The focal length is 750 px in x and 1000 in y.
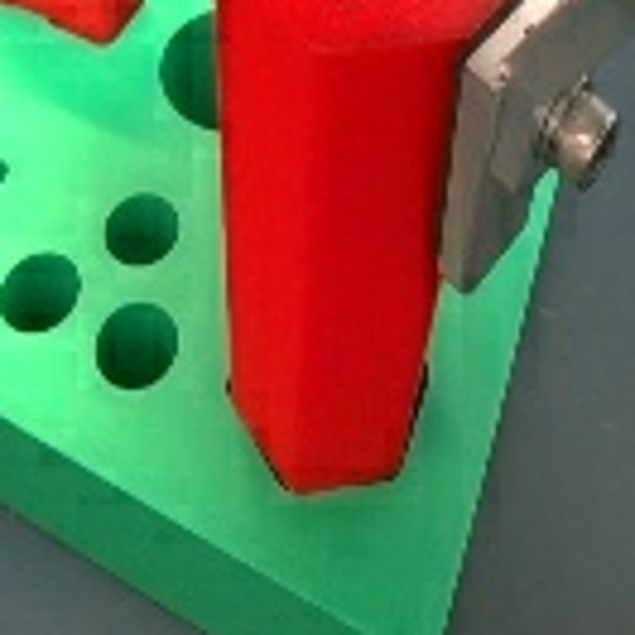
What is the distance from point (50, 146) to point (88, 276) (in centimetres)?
4.4

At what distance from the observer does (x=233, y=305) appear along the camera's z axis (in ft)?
0.536

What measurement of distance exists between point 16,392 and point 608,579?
0.578ft

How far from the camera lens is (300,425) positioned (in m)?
0.165

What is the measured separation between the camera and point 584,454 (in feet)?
0.819

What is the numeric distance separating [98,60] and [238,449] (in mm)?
127

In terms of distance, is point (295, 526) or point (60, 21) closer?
point (295, 526)

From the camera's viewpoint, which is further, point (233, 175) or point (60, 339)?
point (60, 339)

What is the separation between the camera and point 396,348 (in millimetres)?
154

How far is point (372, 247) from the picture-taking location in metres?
0.135

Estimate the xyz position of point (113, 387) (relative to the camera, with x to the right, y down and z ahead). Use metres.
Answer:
(-0.053, 0.013, 0.196)

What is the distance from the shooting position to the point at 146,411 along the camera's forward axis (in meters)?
0.193

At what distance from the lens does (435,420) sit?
19.6 centimetres

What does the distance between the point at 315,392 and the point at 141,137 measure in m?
0.114

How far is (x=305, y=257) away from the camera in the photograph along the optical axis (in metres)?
0.135

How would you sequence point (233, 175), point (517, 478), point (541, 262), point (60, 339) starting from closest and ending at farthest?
point (233, 175) → point (60, 339) → point (517, 478) → point (541, 262)

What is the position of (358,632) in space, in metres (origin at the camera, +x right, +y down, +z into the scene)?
(0.009, 0.053, 0.171)

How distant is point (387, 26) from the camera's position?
11.2 centimetres

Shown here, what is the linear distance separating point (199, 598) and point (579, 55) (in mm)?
149

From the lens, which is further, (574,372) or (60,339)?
(574,372)

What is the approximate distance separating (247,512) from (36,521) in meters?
0.082

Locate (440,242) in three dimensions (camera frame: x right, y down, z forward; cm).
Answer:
(2.3, -1.0, 13.8)

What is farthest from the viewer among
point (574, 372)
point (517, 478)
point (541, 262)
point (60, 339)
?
point (541, 262)
